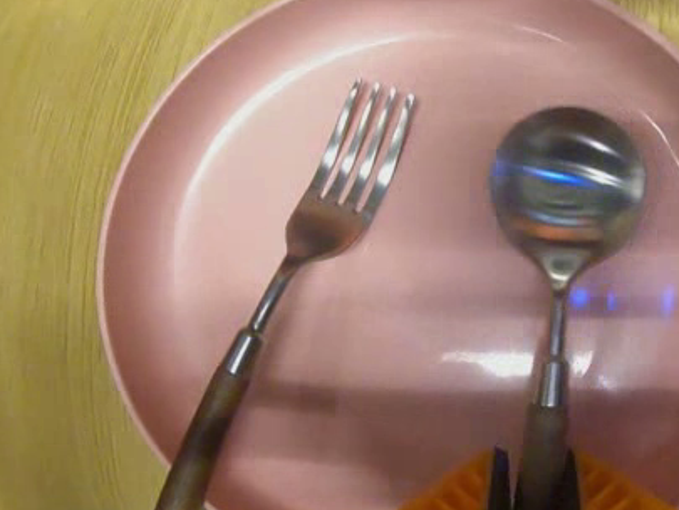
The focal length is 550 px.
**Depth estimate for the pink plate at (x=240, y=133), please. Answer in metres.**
0.193 m

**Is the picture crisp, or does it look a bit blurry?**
It looks somewhat soft and blurry, especially around the spoon.

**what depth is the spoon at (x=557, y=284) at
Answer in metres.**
0.145 m

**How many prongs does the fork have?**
The fork has four prongs.

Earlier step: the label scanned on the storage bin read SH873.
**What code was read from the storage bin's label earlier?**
SH873

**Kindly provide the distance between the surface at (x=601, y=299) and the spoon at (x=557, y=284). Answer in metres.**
0.018 m

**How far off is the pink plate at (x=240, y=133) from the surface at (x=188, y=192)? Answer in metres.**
0.030 m

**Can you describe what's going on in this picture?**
A fork and a round-bowled spoon, both with dark handles and shiny metal heads, lie over a pink plate on a yellowish, wood-like surface. At the bottom edge, black gripper tips and ridged orange parts sit around the spoon's handle.

